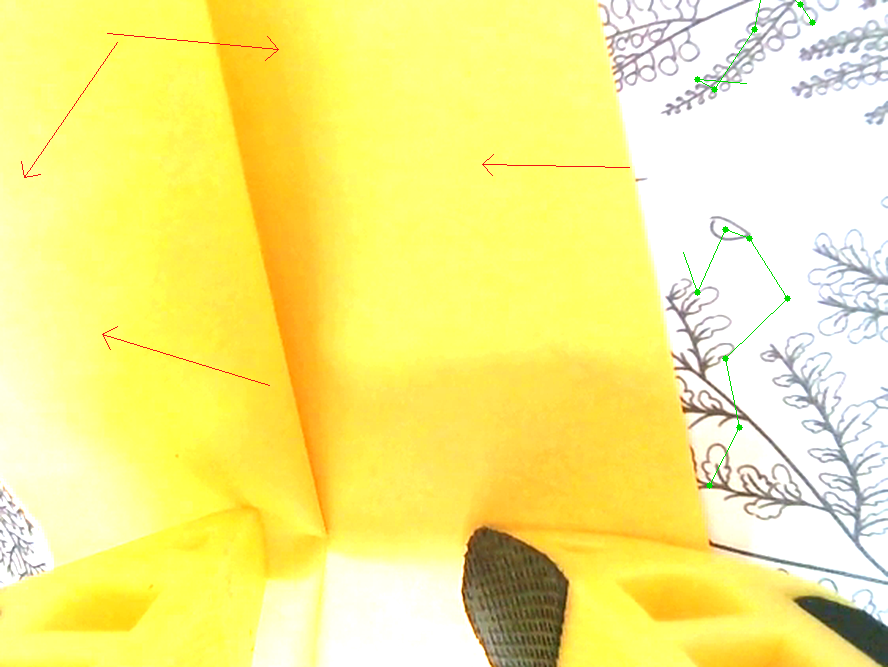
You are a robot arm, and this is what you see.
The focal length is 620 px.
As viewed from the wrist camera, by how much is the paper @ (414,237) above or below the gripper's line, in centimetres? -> Up 5 cm.
